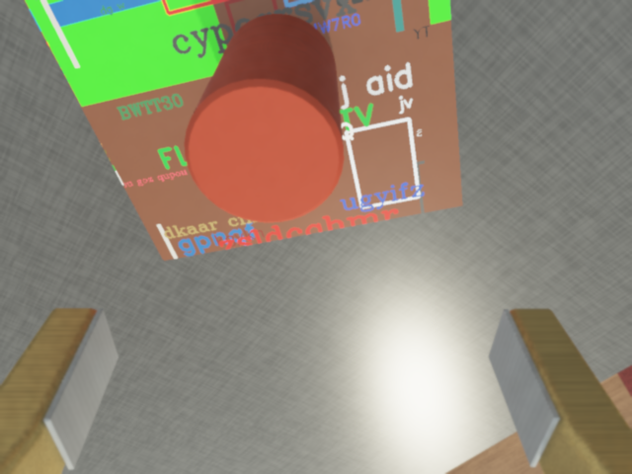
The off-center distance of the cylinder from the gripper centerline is 0.9 centimeters to the left.
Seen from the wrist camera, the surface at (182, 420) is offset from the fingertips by 9.0 centimeters to the left.
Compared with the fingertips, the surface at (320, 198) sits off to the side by 0.4 centimeters to the right.
